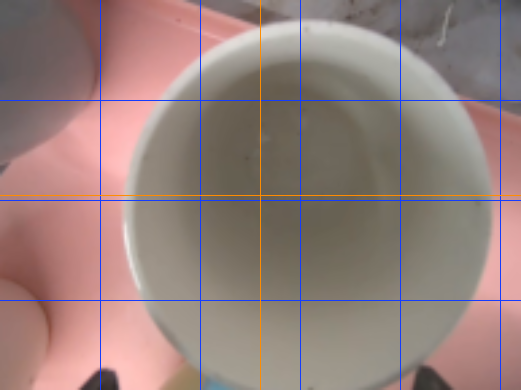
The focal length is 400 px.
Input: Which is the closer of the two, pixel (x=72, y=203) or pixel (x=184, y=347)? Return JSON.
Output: {"value": "pixel (x=184, y=347)"}
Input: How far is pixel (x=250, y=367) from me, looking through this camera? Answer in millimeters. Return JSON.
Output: {"value_mm": 102}
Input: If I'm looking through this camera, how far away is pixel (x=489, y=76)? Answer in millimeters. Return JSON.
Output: {"value_mm": 180}
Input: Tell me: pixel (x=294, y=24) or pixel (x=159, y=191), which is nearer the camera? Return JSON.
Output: {"value": "pixel (x=294, y=24)"}
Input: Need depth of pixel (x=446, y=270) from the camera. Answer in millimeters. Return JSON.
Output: {"value_mm": 98}
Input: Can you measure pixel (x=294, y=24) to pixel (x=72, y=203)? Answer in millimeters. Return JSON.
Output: {"value_mm": 162}
